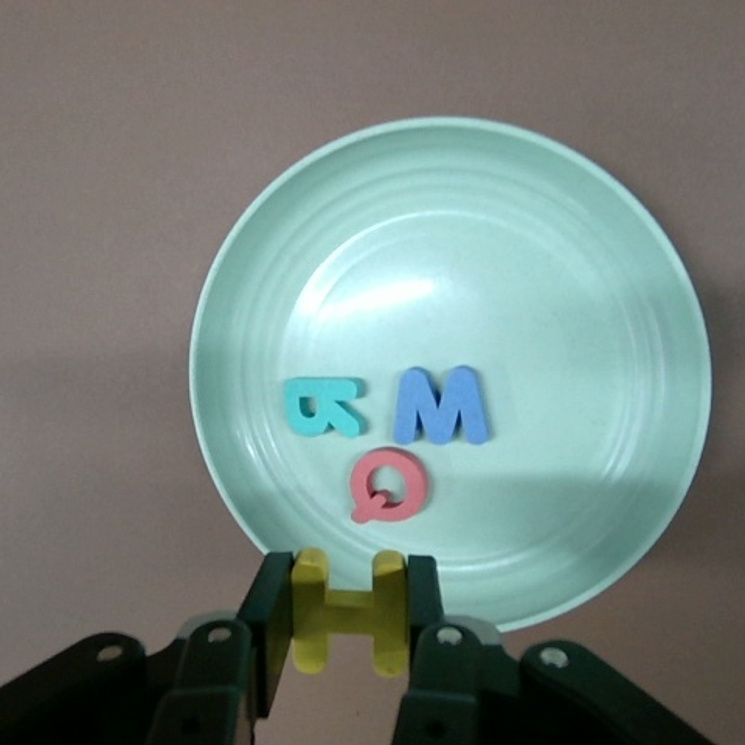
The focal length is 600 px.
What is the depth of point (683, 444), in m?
0.21
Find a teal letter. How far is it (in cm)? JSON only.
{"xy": [322, 407], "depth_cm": 25.8}
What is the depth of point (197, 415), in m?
0.25
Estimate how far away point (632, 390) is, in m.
0.23
